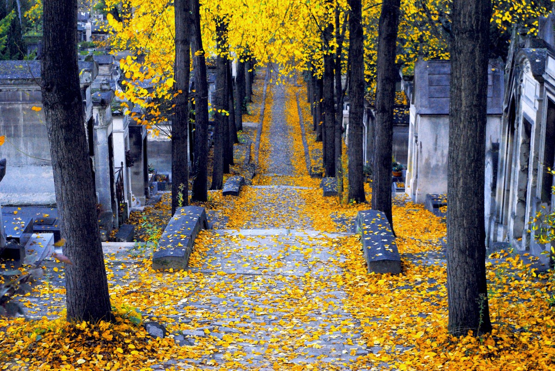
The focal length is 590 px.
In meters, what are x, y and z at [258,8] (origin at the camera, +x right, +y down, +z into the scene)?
(-0.51, -4.82, 16.08)

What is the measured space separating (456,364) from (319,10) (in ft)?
43.5

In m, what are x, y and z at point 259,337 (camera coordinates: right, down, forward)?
(-0.21, 1.82, 7.11)

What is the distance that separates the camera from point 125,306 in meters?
6.75

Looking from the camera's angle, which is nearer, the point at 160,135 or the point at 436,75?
the point at 436,75

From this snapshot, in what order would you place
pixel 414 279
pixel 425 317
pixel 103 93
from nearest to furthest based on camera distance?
pixel 425 317 < pixel 414 279 < pixel 103 93

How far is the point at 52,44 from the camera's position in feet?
18.9

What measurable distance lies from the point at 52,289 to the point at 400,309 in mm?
4831

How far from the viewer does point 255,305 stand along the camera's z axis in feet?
27.3

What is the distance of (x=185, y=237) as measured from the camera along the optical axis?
10539 mm

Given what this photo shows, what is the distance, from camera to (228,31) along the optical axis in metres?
21.5

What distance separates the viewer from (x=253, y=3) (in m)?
17.2

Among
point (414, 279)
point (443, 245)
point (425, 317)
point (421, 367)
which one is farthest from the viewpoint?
point (443, 245)

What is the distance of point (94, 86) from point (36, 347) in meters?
11.3

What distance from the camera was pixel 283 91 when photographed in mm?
57438

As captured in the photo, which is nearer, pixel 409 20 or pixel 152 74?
pixel 152 74

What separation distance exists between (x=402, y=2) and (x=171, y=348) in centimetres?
1637

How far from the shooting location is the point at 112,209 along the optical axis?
15.8m

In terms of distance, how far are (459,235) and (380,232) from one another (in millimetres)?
4645

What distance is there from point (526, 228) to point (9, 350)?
899 centimetres

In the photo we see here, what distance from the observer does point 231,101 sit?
28922 mm

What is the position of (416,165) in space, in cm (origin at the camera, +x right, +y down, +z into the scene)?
(469, -69, 1998)

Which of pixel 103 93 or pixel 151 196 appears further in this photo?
pixel 151 196
